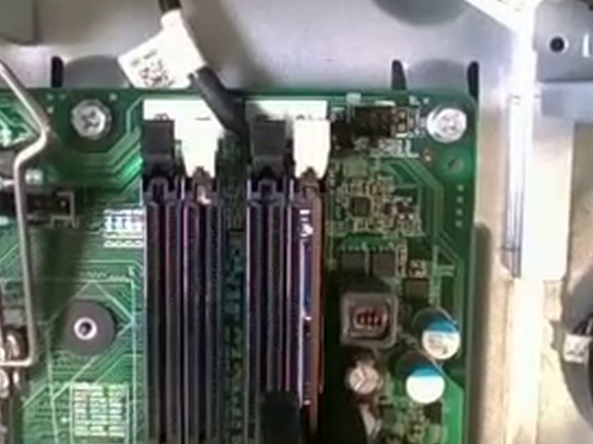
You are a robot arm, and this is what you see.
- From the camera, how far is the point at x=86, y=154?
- about 6.8 in
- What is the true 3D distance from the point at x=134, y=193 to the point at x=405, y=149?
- about 2.2 in
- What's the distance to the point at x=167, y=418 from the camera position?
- about 6.9 in
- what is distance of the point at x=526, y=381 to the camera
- about 7.9 in
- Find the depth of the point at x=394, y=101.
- about 6.9 in
